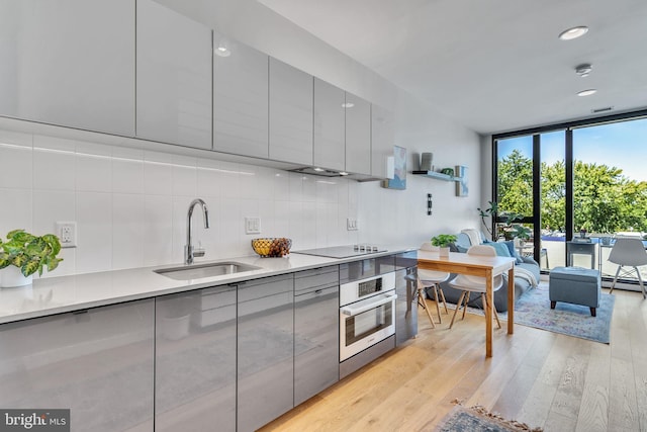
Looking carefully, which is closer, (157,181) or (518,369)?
(157,181)

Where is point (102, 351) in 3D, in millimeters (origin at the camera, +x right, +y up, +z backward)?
(-769, -472, -1123)

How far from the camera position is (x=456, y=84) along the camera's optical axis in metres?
3.74

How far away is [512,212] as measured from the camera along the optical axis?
5855mm

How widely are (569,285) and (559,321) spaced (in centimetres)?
53

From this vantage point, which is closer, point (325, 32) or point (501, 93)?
point (325, 32)

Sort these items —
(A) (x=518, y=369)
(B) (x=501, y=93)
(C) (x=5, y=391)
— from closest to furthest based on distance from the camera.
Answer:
(C) (x=5, y=391) → (A) (x=518, y=369) → (B) (x=501, y=93)

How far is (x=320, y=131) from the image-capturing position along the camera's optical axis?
229 centimetres

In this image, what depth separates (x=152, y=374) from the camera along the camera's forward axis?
1233 millimetres

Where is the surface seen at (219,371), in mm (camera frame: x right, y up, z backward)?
(-463, -696, -1441)

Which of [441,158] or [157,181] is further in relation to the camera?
[441,158]

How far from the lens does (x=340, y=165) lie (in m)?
2.46

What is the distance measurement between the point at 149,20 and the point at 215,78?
36cm

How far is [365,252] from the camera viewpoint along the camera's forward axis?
2.39 meters

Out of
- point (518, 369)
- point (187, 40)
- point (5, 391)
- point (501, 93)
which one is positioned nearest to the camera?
point (5, 391)

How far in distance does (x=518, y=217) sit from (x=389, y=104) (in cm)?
357

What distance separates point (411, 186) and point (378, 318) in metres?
2.16

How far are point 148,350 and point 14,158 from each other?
1.00 m

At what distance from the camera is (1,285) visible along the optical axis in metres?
1.21

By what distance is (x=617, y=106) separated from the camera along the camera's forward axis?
4.53m

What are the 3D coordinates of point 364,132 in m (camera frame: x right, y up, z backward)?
(0.34, 0.70, -2.68)

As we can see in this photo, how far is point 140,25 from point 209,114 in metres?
0.46

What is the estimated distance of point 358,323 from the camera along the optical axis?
7.28ft
